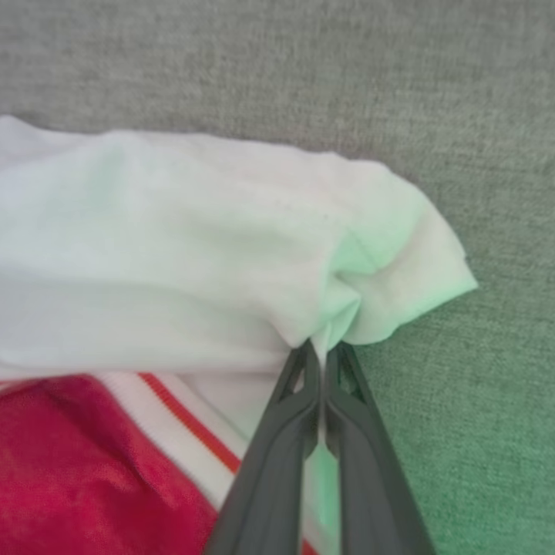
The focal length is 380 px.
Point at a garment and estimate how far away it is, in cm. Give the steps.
Pixel: (127, 257)
Endpoints: (125, 464), (161, 134)
Size in the image = √((161 - 125)² + (464 - 134)²) = 332 px
Physical size ≈ 8.7 cm
Depth = focal length · physical size / size in the image = 380 · 8.7 / 332 = 10.0 cm
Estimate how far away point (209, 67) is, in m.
0.097
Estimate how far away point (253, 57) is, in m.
0.096
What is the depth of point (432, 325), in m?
0.099
